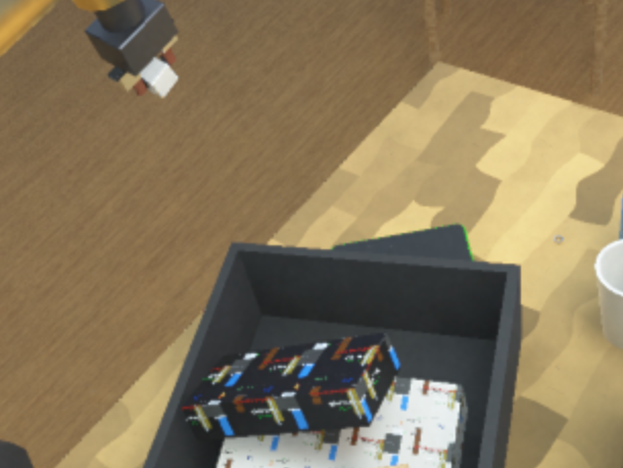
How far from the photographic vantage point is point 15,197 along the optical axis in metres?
2.44

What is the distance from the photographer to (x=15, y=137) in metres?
2.62

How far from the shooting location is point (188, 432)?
0.88m

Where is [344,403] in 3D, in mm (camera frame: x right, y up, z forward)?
(27, -142, 767)

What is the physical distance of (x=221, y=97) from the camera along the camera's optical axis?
2562mm

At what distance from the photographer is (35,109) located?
2.69 m

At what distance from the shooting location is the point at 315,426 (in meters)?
0.79

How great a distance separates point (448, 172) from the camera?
1.15 metres

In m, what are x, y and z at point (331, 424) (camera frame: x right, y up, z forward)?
(0.017, -0.163, 0.782)

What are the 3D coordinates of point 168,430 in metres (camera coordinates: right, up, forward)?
(-0.132, -0.181, 0.833)

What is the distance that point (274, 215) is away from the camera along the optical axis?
2216 mm

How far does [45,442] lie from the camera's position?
1.90 m
